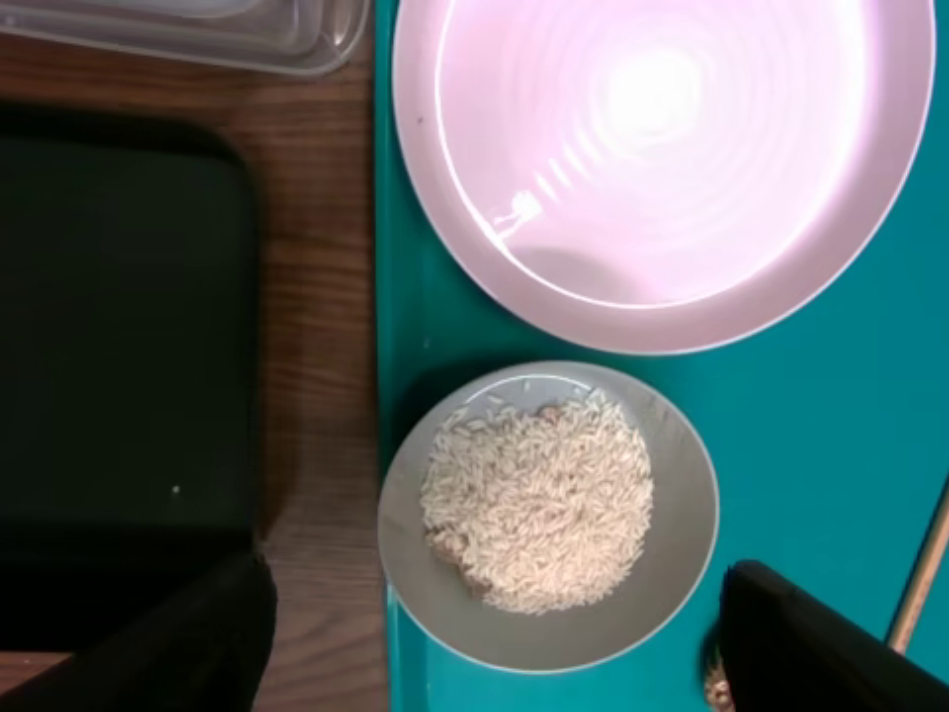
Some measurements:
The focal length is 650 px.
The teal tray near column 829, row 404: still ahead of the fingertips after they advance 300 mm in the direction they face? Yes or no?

no

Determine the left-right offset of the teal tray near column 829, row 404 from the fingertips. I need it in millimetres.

Probably 141 mm to the right.

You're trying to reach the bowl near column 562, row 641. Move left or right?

That's right.

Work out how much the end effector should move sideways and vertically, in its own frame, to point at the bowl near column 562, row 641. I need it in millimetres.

Go 25 mm to the right and 134 mm down.

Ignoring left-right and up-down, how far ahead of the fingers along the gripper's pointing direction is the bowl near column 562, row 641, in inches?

4.0 in in the pointing direction.

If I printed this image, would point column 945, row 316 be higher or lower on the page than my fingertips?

In the image, point column 945, row 316 appears higher than the fingertips.

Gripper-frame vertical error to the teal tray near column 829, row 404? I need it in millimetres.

It's 66 mm down.

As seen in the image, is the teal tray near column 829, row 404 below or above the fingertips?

The teal tray near column 829, row 404 appears above the fingertips in the image.

